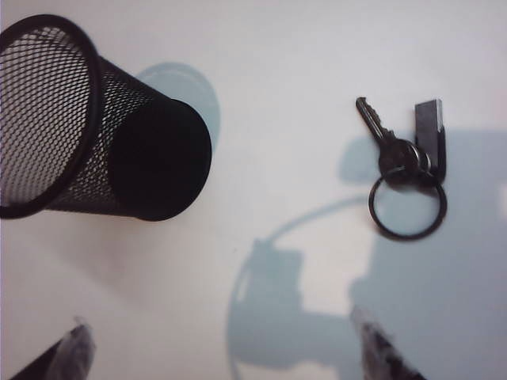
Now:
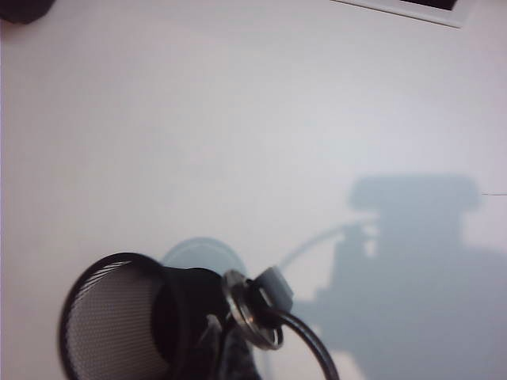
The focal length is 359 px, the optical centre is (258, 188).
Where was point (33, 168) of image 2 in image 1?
out of view
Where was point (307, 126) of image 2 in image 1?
out of view
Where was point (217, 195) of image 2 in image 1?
[174, 13]
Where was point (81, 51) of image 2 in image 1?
out of view
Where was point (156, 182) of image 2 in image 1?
[102, 18]
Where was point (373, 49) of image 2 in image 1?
out of view
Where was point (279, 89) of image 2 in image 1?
out of view
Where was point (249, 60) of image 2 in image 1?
out of view
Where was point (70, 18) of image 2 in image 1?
out of view
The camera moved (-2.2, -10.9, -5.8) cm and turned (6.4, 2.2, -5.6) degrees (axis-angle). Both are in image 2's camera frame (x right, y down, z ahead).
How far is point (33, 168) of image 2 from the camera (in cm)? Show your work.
Same point in image 1: out of view, so can't triangulate
Depth by eye ~ 42.1 cm
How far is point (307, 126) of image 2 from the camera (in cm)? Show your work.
Same point in image 1: out of view, so can't triangulate
Depth by eye ~ 32.0 cm
